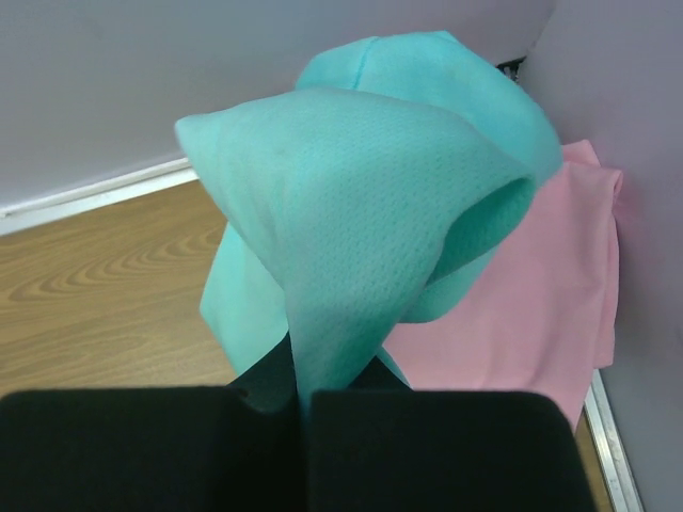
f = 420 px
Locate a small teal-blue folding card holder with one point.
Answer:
No small teal-blue folding card holder in view, so I can't say.
